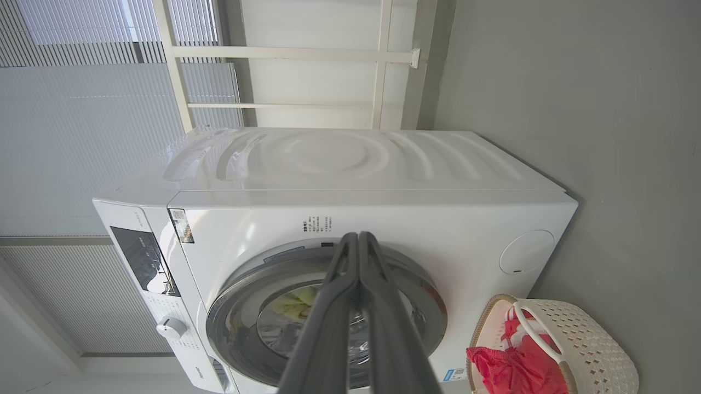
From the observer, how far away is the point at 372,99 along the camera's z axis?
102.7cm

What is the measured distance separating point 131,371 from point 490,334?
2.212 m

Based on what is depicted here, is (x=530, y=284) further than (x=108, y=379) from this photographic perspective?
No

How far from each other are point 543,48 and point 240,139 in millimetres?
663

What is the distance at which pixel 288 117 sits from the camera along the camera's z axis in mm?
1059

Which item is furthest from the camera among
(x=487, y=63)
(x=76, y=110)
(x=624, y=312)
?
(x=76, y=110)

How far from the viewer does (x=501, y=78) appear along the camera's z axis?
634 millimetres

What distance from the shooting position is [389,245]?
43.7cm

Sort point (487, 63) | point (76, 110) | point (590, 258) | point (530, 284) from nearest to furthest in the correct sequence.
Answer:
point (590, 258)
point (530, 284)
point (487, 63)
point (76, 110)

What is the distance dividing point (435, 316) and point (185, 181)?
0.496m

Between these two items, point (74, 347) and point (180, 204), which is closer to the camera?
point (180, 204)

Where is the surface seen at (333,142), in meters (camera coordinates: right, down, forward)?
(-0.039, -0.123, 0.620)

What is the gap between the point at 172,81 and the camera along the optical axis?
2.921 ft

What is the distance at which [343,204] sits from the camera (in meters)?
0.403

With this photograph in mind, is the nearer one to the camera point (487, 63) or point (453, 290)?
point (453, 290)

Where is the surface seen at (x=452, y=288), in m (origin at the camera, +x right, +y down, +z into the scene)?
(0.190, 0.174, 0.502)

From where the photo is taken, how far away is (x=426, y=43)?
2.877ft

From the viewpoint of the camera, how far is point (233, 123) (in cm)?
105.0

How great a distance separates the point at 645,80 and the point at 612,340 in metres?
0.372

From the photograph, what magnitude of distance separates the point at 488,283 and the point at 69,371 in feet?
8.363

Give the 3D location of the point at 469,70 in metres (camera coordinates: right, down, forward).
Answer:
(0.337, -0.358, 0.760)

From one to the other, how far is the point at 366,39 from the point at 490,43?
0.445 meters

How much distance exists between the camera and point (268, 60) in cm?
95.9
